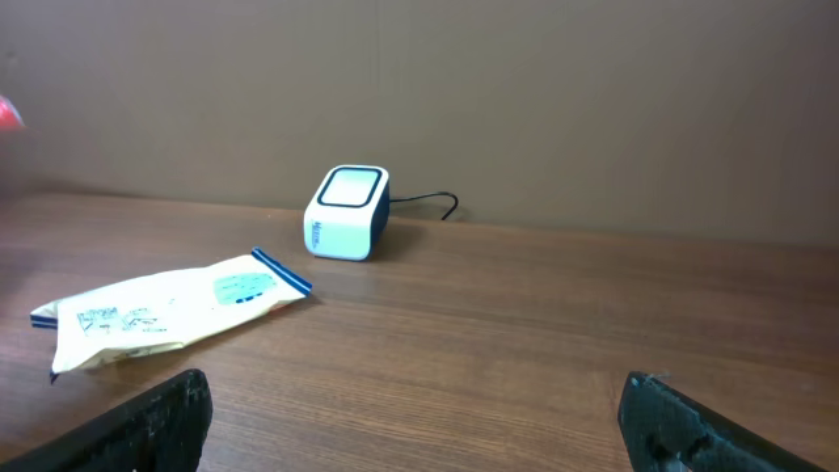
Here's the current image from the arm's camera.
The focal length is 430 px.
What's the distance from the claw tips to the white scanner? The gap from the gripper tips to the white scanner is around 43.7 centimetres.
